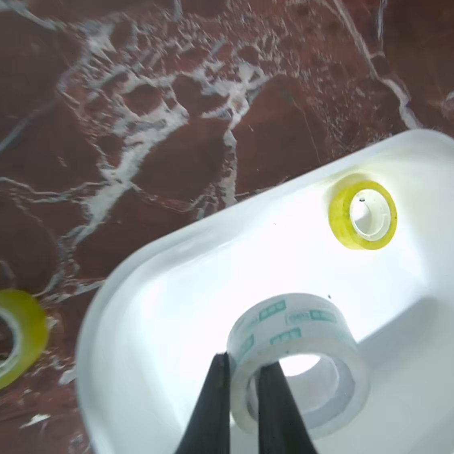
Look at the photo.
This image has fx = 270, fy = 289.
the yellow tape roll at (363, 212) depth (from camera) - 21.3 cm
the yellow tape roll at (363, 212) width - 5.2 cm
